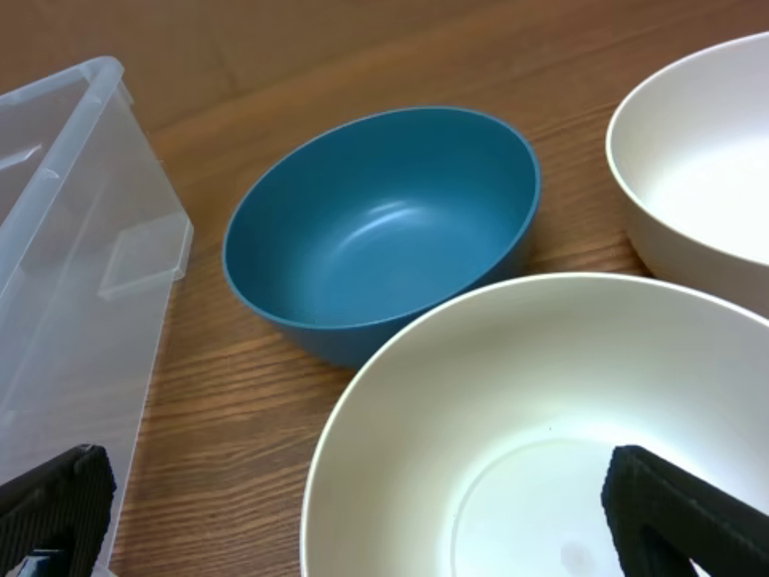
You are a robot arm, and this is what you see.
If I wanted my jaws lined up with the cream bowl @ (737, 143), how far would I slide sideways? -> It comes to 20.6 centimeters to the right.
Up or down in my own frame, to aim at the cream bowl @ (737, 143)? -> Up, as the camera sees it.
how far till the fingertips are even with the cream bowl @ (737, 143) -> I'd say 21.3 centimeters.
